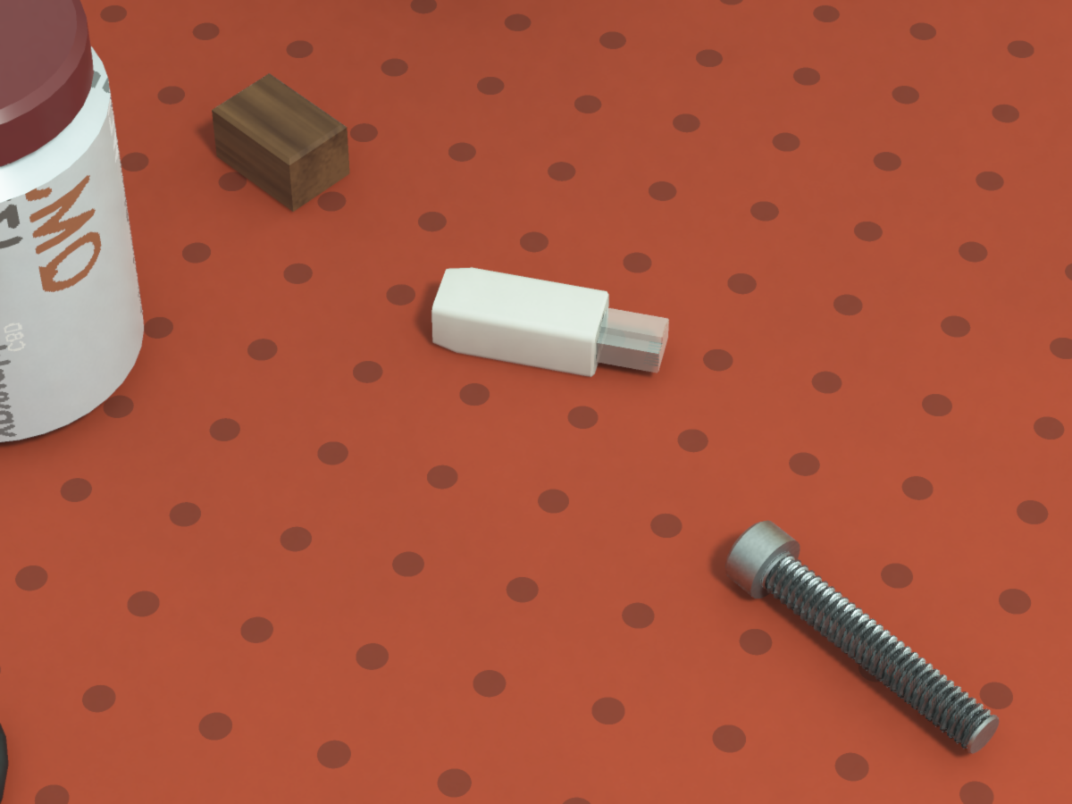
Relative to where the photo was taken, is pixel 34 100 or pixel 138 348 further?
pixel 138 348

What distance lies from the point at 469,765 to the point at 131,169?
20.0 centimetres

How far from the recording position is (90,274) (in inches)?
23.23

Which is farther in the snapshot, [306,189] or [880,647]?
[306,189]

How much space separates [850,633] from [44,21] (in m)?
0.21

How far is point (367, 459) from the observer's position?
0.61m

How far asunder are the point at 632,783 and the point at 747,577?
5.4 centimetres

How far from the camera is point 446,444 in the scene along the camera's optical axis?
2.030 ft

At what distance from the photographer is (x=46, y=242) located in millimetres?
572

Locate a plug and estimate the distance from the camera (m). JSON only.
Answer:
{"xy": [542, 323], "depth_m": 0.624}

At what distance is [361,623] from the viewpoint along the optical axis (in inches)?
23.00

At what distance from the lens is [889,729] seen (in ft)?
1.86

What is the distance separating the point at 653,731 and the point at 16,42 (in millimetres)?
196

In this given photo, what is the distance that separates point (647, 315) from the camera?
63.1cm

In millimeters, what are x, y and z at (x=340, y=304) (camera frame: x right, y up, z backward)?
(-47, 24, -648)

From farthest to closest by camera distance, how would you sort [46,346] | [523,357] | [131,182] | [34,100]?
1. [131,182]
2. [523,357]
3. [46,346]
4. [34,100]

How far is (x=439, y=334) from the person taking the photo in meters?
0.63

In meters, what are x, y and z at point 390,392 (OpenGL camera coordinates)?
(-0.034, 0.002, -0.629)
